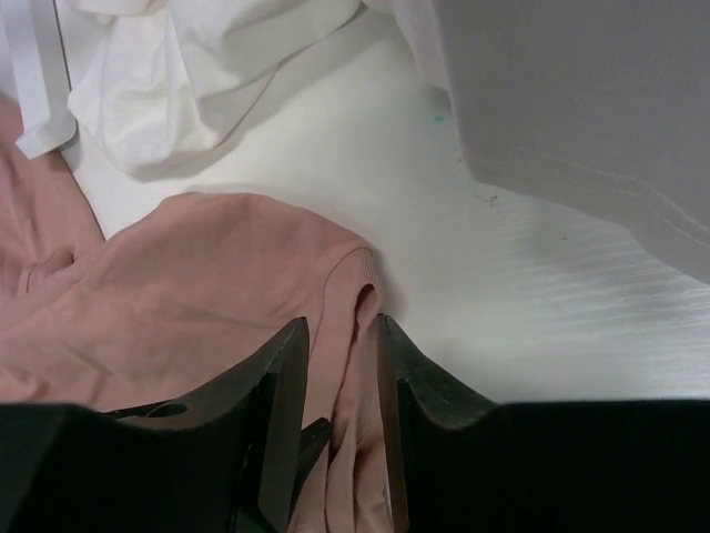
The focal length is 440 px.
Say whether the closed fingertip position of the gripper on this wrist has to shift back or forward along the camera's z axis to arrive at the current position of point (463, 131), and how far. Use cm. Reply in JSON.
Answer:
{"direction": "back", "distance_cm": 5.6}

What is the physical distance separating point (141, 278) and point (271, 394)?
19.3cm

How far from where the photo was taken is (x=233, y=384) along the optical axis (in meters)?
0.089

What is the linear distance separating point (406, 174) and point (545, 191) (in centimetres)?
11.1

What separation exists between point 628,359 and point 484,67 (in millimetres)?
145

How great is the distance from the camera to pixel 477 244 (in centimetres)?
19.3

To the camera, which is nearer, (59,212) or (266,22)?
(266,22)

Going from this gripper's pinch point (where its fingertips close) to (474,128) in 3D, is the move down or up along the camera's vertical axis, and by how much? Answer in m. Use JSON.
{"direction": "up", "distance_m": 0.048}

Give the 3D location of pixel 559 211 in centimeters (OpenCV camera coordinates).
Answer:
(8.2, -2.4, 17.7)

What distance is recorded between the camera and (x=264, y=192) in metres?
0.244

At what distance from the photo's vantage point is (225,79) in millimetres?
211

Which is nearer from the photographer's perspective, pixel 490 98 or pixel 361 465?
pixel 490 98

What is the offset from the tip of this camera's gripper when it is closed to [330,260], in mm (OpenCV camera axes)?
(-8, -24, 59)

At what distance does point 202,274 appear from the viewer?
0.241 meters

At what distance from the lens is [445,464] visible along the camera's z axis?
49mm

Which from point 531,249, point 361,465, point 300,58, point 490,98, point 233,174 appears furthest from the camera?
point 233,174

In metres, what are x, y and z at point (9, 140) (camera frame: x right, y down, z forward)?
(-0.270, -0.100, 0.337)

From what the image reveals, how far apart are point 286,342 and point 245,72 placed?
15.1cm

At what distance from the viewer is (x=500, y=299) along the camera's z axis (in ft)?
0.620

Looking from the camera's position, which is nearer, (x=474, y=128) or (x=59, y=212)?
(x=474, y=128)

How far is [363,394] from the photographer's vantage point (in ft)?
0.678

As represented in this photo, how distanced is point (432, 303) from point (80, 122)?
11.08 inches

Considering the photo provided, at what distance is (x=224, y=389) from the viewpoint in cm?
8.7

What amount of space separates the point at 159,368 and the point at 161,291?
4.6 cm

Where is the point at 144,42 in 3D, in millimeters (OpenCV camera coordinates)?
(-129, -138, 264)

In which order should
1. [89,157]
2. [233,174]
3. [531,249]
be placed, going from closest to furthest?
[531,249] → [233,174] → [89,157]

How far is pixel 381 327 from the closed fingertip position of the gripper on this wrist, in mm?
21
